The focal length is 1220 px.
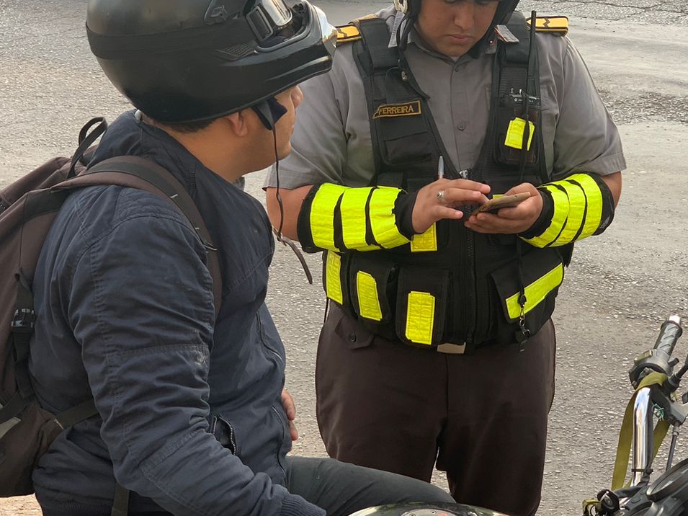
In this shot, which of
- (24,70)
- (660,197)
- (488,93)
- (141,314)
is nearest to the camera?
(141,314)

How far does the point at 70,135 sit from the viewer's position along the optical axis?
7705 mm

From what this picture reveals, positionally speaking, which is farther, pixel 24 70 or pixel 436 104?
pixel 24 70

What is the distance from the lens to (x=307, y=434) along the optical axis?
14.8ft

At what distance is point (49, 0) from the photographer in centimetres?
1164

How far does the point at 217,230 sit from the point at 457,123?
3.65 ft

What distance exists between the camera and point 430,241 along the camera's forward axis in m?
2.99

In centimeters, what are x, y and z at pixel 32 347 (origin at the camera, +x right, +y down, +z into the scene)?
(-51, 14, 199)

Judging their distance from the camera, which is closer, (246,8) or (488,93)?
(246,8)

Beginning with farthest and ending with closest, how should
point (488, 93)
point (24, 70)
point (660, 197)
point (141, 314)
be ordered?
point (24, 70)
point (660, 197)
point (488, 93)
point (141, 314)

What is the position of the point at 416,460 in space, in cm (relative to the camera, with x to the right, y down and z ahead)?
(19, 54, 323)

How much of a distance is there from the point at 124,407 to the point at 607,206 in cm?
162

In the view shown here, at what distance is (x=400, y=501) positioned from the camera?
2443 mm

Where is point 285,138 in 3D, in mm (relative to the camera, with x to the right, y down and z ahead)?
(-104, -215, 2182)

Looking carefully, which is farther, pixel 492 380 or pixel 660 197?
pixel 660 197

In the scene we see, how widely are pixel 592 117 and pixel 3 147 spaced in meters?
5.28

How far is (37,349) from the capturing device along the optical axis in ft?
6.51

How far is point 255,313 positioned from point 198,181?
0.26 meters

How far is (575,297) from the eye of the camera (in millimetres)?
5560

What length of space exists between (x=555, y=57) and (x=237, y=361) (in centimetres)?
136

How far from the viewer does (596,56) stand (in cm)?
896

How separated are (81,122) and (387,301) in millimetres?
5335

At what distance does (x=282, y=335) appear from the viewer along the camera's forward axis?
5.23 meters
